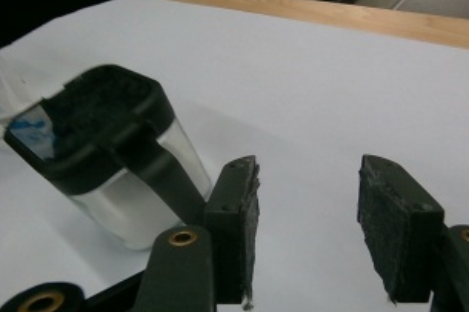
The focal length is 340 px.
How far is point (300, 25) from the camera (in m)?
0.375
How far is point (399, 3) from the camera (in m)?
1.764
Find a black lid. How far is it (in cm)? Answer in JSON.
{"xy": [109, 108], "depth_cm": 17.2}
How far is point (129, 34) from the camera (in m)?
0.441
